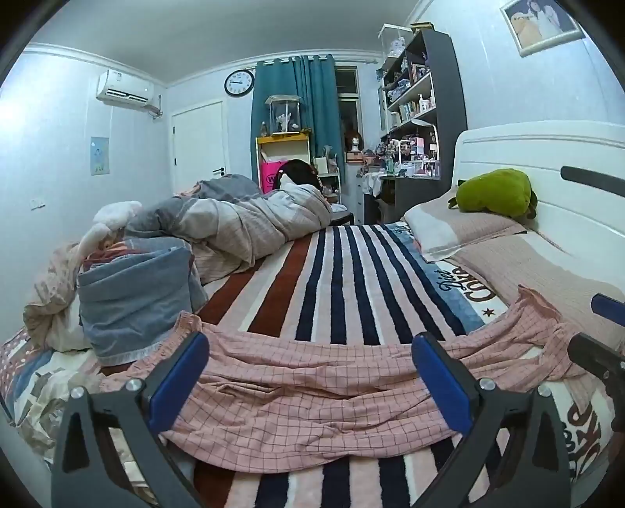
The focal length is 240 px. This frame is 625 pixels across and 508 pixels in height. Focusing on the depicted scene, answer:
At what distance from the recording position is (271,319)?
533 millimetres

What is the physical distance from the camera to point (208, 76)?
238.1cm

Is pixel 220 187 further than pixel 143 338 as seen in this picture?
Yes

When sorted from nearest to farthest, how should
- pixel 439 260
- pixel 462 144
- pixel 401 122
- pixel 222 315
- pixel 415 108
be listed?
1. pixel 222 315
2. pixel 439 260
3. pixel 462 144
4. pixel 415 108
5. pixel 401 122

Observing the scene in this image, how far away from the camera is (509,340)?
337mm

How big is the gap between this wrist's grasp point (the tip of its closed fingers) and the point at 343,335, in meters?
0.362

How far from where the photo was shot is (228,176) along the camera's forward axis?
962mm

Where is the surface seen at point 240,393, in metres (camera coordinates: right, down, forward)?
(-0.102, 0.191, 0.301)

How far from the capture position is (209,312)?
1.826 ft

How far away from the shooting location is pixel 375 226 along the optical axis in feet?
4.335

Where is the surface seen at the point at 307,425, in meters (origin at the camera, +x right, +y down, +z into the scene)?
(-0.004, 0.210, 0.258)

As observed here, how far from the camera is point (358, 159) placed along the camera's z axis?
277.9 centimetres

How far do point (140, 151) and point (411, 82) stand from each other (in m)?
3.050

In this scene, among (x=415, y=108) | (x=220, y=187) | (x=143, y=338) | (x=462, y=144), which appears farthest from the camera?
(x=415, y=108)

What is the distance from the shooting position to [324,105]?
2.476m

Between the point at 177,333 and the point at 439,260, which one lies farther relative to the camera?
the point at 439,260

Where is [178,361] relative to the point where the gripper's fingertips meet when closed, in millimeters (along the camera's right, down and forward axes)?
(-53, 5, -50)

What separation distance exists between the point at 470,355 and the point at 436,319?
0.159m

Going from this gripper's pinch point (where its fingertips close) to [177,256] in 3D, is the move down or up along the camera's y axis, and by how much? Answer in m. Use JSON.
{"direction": "up", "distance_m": 0.050}

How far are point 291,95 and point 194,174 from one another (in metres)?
1.699

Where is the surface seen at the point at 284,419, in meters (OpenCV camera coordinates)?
(-0.035, 0.211, 0.272)

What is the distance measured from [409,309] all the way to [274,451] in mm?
437

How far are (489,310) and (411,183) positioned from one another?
1.130 metres

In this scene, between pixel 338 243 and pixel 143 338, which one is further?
pixel 338 243

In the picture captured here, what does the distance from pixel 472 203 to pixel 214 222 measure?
3.217ft

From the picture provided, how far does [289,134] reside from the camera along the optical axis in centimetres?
250.3

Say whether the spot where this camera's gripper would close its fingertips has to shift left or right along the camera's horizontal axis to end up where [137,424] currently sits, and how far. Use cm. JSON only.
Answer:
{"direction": "left", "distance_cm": 5.1}
